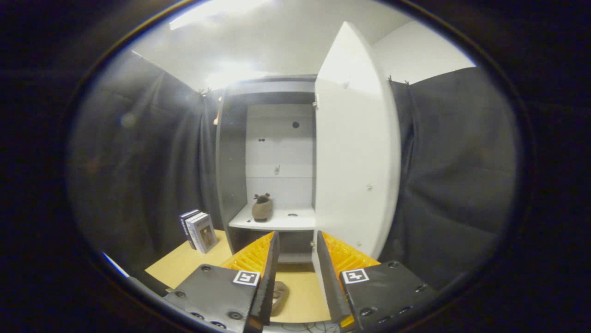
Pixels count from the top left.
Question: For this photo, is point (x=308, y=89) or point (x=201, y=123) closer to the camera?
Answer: point (x=308, y=89)

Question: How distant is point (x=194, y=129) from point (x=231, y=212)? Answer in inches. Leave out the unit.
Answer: 29.5

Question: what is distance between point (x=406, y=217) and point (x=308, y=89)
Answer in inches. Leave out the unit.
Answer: 38.7

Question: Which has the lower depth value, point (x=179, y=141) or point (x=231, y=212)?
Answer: point (x=231, y=212)

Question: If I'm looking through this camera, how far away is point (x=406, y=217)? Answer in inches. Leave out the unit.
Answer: 29.7

